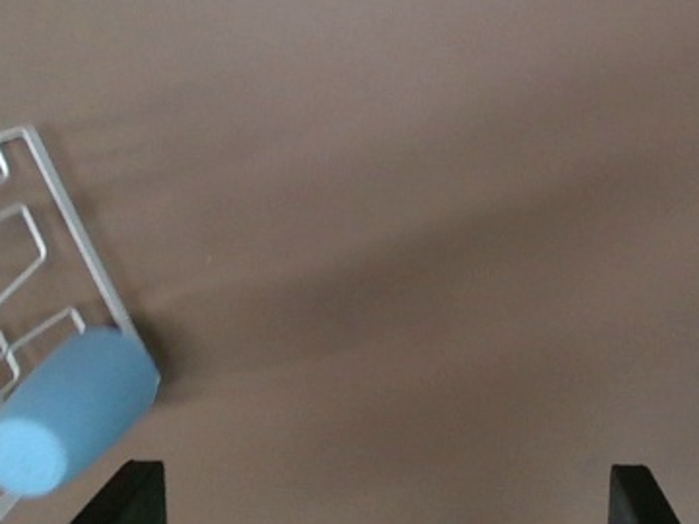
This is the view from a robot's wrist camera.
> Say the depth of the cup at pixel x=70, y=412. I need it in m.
0.517 m
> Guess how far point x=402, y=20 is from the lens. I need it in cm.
51.7 cm
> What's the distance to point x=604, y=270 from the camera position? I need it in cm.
56.6 cm
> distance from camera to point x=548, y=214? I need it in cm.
55.6 cm
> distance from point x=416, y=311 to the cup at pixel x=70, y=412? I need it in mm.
250 mm
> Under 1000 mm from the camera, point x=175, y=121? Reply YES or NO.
YES
